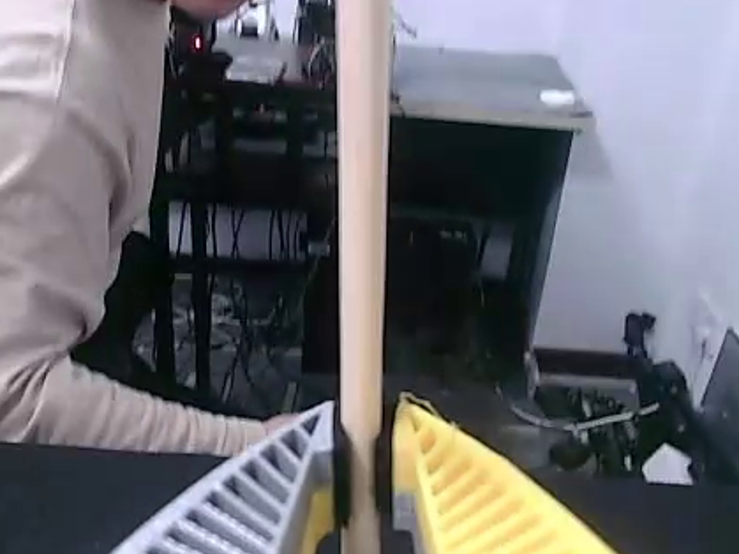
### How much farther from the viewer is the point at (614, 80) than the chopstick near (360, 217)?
Roughly 1.57 metres.

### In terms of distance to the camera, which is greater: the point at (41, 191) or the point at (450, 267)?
The point at (450, 267).

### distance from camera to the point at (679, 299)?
Roughly 1.74 metres.

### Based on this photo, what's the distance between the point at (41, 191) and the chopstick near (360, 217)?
Roughly 0.56 metres.

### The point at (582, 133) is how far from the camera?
Roughly 1.74 metres.

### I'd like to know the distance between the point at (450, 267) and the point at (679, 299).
Roughly 0.51 metres.

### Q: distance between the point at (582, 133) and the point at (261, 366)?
Roughly 0.87 metres.

